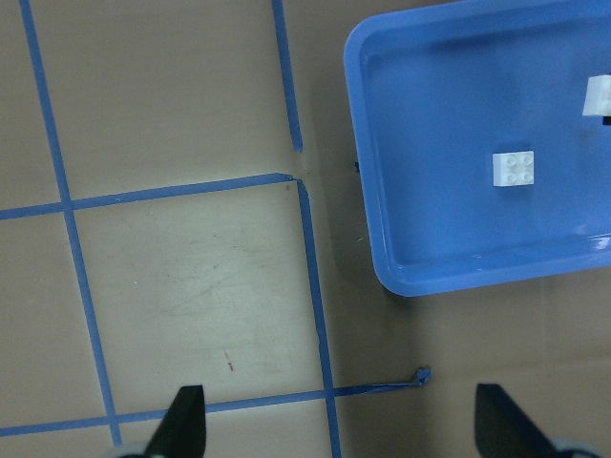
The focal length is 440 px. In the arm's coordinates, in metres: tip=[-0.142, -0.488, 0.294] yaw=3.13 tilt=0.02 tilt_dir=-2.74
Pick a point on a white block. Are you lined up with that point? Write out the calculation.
White block: at (512, 167)
Where the gripper would land: (317, 255)
Offset right in the image ≈ 0.189 m
Offset up in the image ≈ 0.086 m
Image right, in the arm's axes = (cos(yaw), sin(yaw)) = (cos(3.13), sin(3.13)) = (-1.000, 0.012)
Image up, in the arm's axes = (-sin(yaw), cos(yaw)) = (-0.012, -1.000)
Move = offset right × image right + offset up × image up = 0.189 × (-1.000, 0.012) + 0.086 × (-0.012, -1.000) = (-0.190, -0.084) m
Goal = tip + move = (-0.142, -0.488) + (-0.190, -0.084) = (-0.332, -0.572) m
Length of the move = √((-0.190)² + (-0.084)²) = 0.208 m
Lined up (within 0.02 m)? 0.208 ≥ 0.02, so no
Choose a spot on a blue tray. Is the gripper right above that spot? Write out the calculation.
Blue tray: at (459, 83)
Where the gripper would land: (317, 255)
Offset right in the image ≈ 0.143 m
Offset up in the image ≈ 0.170 m
Image right, in the arm's axes = (cos(yaw), sin(yaw)) = (cos(3.13), sin(3.13)) = (-1.000, 0.012)
Image up, in the arm's axes = (-sin(yaw), cos(yaw)) = (-0.012, -1.000)
Move = offset right × image right + offset up × image up = 0.143 × (-1.000, 0.012) + 0.170 × (-0.012, -1.000) = (-0.145, -0.168) m
Goal = tip + move = (-0.142, -0.488) + (-0.145, -0.168) = (-0.287, -0.656) m
Length of the move = √((-0.145)² + (-0.168)²) = 0.222 m
Lined up (within 0.02 m)? 0.222 ≥ 0.02, so no
